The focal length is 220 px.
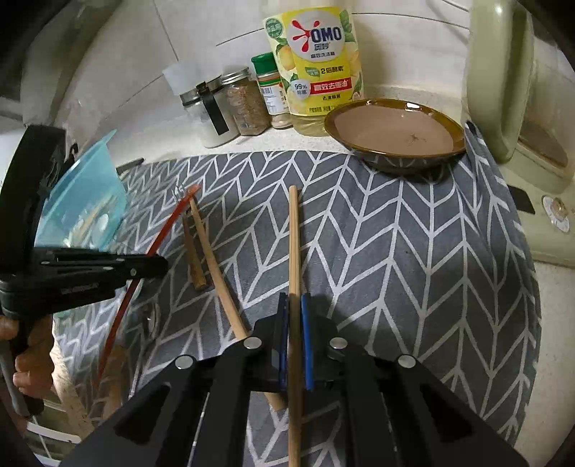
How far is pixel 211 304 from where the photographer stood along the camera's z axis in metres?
0.145

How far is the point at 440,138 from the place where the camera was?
16.8 cm

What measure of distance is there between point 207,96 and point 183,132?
22.5cm

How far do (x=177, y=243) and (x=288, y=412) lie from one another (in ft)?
0.566

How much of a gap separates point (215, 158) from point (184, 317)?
0.663 feet

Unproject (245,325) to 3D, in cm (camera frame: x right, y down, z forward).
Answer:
(-3.0, 5.2, 13.1)

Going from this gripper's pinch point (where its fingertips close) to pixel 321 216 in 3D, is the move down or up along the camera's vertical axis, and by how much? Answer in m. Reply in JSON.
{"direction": "up", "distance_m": 0.058}

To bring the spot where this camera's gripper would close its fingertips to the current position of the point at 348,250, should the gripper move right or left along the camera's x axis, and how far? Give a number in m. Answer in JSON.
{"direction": "right", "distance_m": 0.036}

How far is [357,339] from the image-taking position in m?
0.110

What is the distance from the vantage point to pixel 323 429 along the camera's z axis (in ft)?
0.278

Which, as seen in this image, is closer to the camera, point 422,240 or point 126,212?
point 422,240

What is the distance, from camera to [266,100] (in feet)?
0.819

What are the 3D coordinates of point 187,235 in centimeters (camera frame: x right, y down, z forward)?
(-9.8, -0.9, 18.8)

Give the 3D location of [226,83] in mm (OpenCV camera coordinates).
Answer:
(-88, -212, 223)

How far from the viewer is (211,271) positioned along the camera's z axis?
15.5 cm

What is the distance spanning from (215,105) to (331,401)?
317 millimetres

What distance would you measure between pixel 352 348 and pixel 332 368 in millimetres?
10

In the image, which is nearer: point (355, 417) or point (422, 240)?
point (355, 417)

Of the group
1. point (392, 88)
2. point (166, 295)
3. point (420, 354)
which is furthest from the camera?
point (392, 88)

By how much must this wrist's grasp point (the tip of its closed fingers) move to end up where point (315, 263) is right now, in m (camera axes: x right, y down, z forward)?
(0.014, -0.024, 0.016)

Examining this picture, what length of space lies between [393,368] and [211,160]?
0.941ft

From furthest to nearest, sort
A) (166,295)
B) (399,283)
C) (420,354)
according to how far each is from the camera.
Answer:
(166,295)
(399,283)
(420,354)

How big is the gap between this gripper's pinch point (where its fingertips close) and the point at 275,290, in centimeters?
1.8

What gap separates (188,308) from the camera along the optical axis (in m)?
0.147

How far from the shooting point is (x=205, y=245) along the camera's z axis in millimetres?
173

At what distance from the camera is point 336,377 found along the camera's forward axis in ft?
0.203

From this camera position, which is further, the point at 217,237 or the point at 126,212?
the point at 126,212
